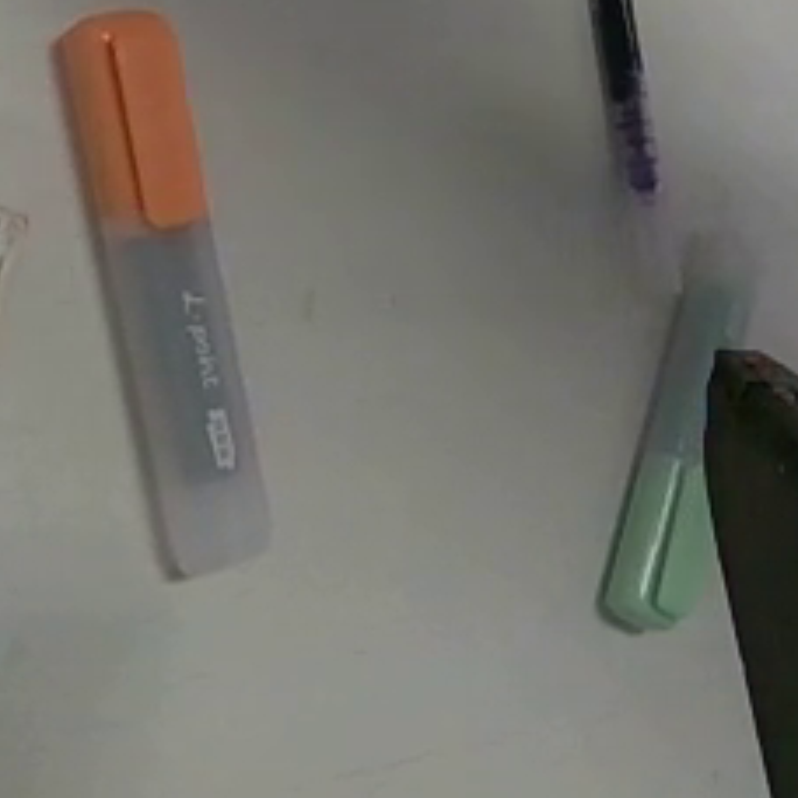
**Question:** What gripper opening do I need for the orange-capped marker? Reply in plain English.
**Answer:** The true width of the orange-capped marker is 0.022 meters.

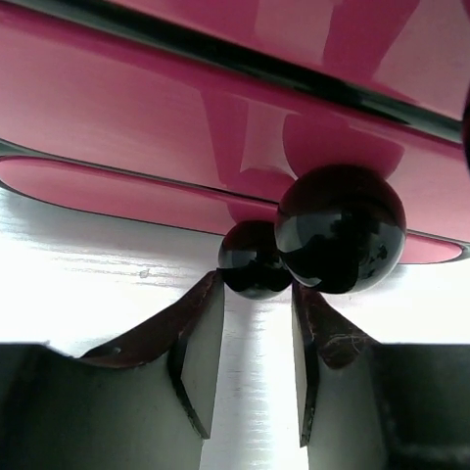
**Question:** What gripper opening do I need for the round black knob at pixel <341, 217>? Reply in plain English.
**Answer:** The true width of the round black knob at pixel <341, 217> is 0.029 meters.

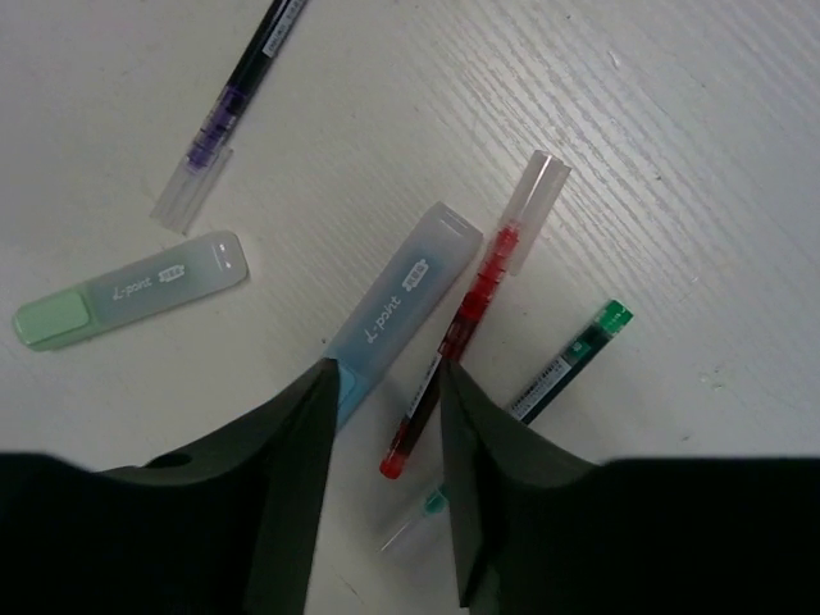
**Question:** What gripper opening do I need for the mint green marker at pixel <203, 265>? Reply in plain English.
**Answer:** The true width of the mint green marker at pixel <203, 265> is 0.023 meters.

